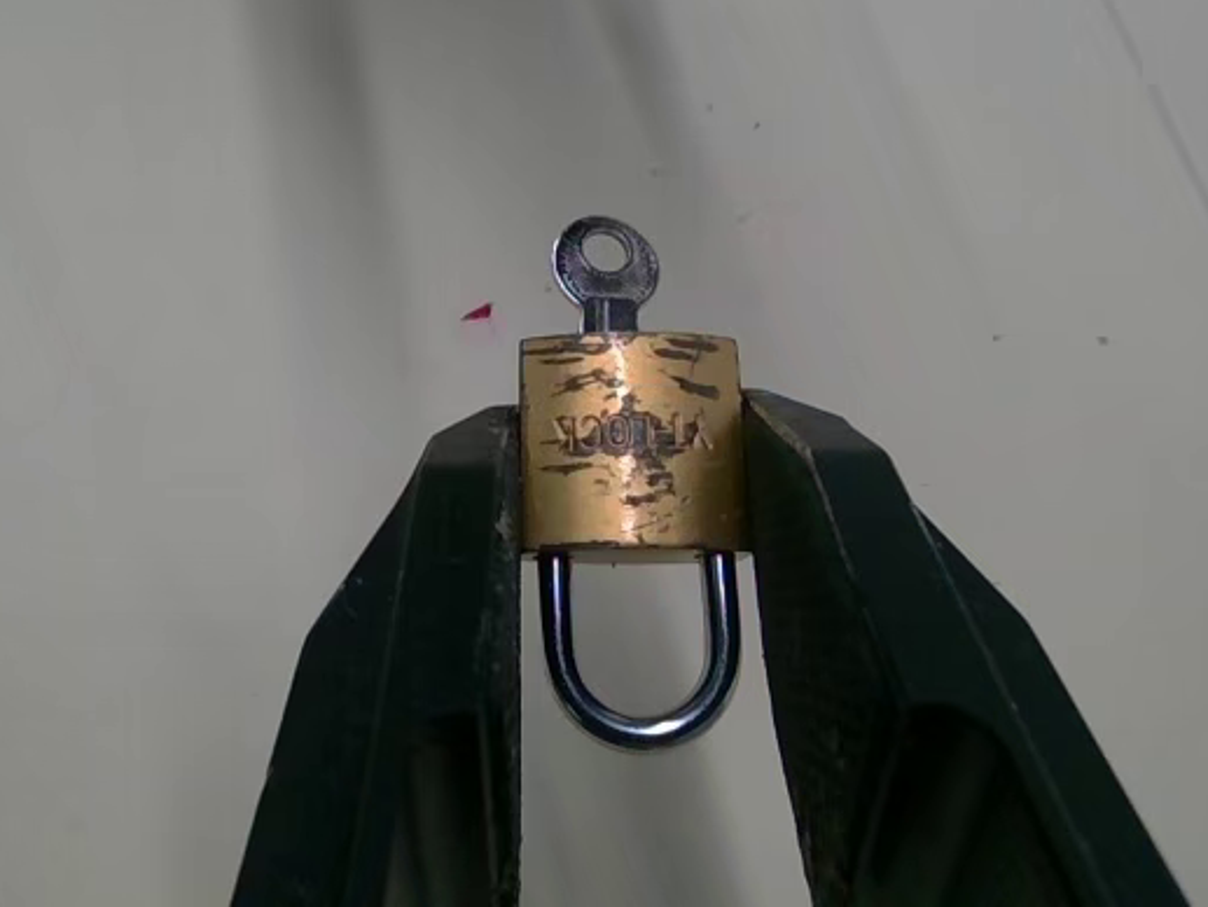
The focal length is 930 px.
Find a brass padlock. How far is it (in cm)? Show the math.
Position in the image: (629, 414)
Edge pixels: (634, 230), (634, 749)
Size in the image = 749 - 230 = 519 px
Actual size ~ 5.7 cm
Distance from the camera = focal length * actual size / size in the image = 930 * 5.7 / 519 = 10.2 cm
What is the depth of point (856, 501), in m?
0.073
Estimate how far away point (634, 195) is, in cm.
21.7
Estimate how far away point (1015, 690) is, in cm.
6.1
